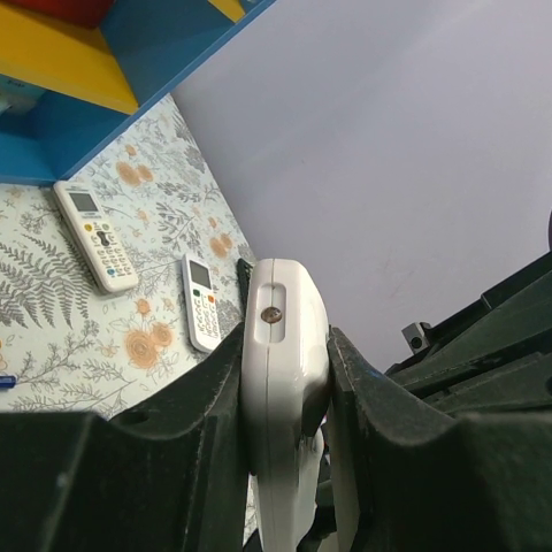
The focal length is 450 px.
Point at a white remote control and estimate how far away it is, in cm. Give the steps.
Position in the image: (98, 240)
Endpoints: (67, 182), (122, 290)
Apparent size = sqrt((122 - 67)**2 + (290 - 182)**2) = 121 px
Real size ~ 13.1 cm
Depth = focal length * real size / apparent size = 450 * 13.1 / 121 = 48.7 cm
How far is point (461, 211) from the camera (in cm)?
74.6
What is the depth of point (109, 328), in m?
0.461
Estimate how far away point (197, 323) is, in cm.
55.8
